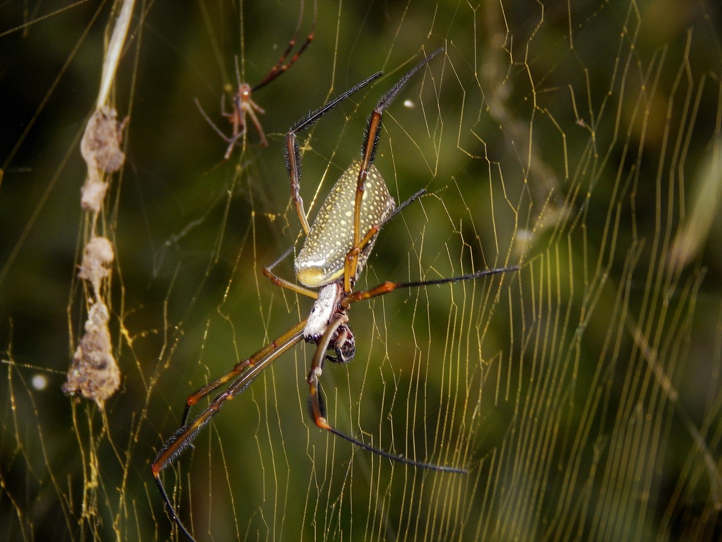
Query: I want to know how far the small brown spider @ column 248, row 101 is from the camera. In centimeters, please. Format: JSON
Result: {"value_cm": 11.1}
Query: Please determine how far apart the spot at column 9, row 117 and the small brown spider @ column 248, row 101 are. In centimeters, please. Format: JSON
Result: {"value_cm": 4.1}
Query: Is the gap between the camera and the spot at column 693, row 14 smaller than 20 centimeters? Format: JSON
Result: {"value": true}
